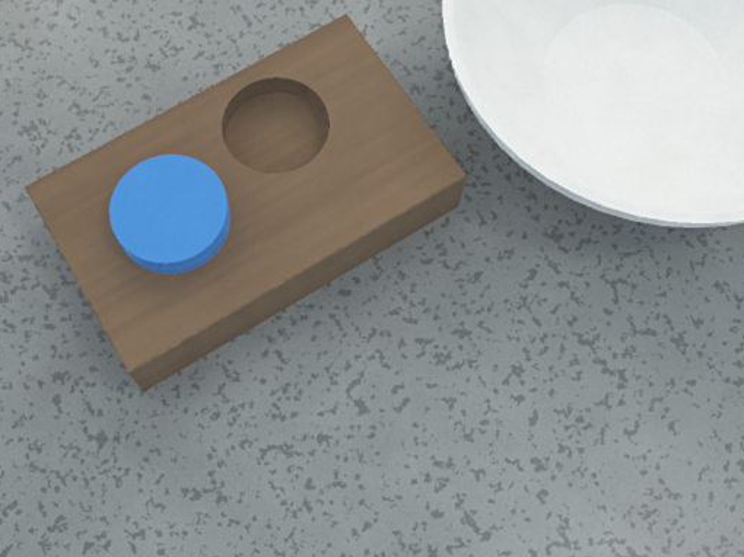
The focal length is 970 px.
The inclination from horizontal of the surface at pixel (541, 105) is 33 deg.
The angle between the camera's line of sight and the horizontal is 71 deg.
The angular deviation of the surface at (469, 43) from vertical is 37 deg.
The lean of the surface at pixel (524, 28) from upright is 53 deg.
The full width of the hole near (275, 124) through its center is 34 mm.
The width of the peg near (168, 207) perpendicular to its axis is 35 mm.
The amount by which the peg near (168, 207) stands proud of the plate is 9 mm.
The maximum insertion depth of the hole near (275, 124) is 10 mm.
